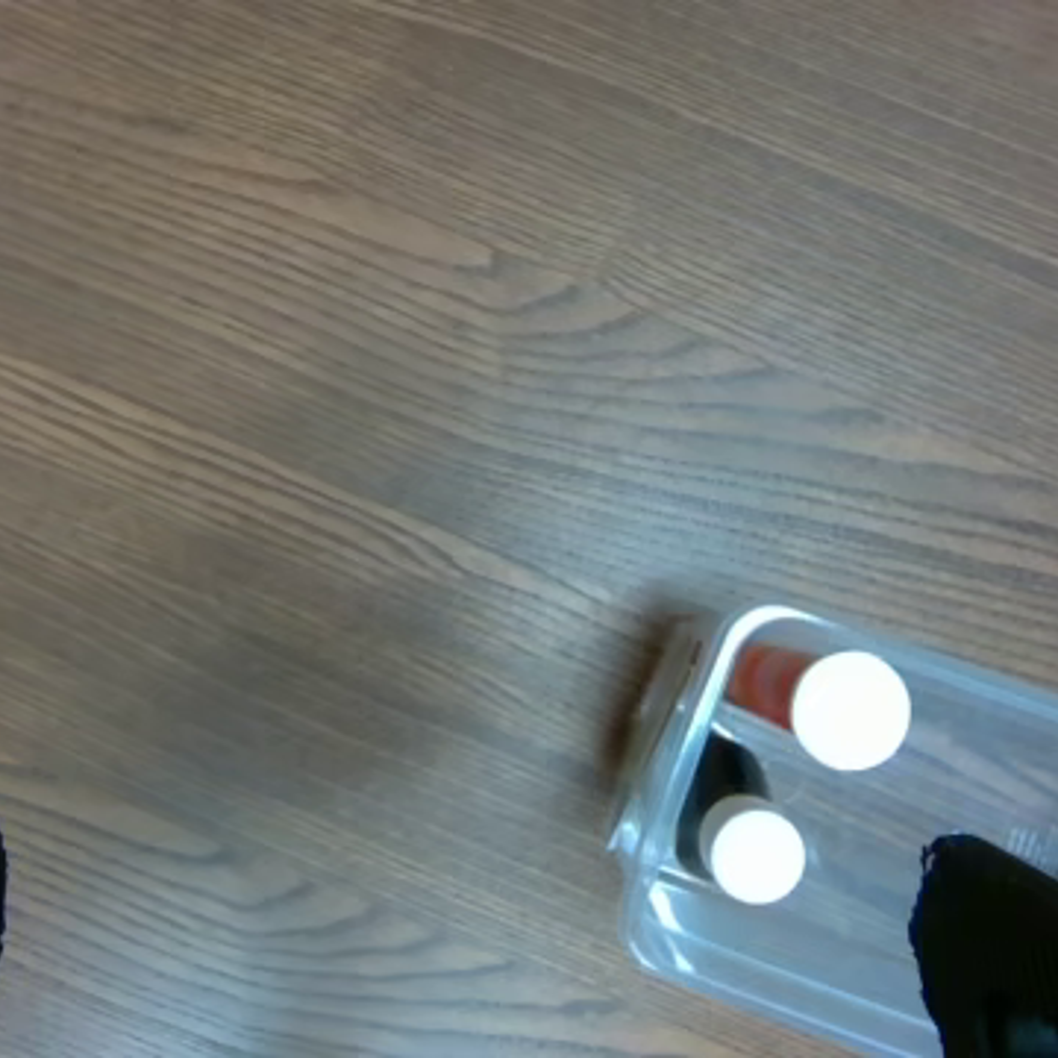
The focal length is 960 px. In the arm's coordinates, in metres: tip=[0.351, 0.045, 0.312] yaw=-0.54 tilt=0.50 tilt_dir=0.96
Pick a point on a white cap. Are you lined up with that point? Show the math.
White cap: pixel (847, 695)
Going straight down, the gripper lands at: (425, 640)
Gap right in the picture ≈ 0.122 m
Gap up in the picture ≈ -0.005 m
Picture right, in the arm's axes = (cos(yaw), sin(yaw)) = (cos(-0.54), sin(-0.54)) = (0.858, -0.514)
Picture up, in the arm's axes = (-sin(yaw), cos(yaw)) = (0.514, 0.858)
Move = gap right × picture right + gap up × picture up = 0.122 × (0.858, -0.514) + (-0.005) × (0.514, 0.858) = (0.102, -0.067) m
Target = tip + move = (0.351, 0.045) + (0.102, -0.067) = (0.453, -0.022) m
Distance to move = √(0.102² + (-0.067)²) = 0.122 m
Lined up (within 0.02 m)? 0.122 ≥ 0.02, so no
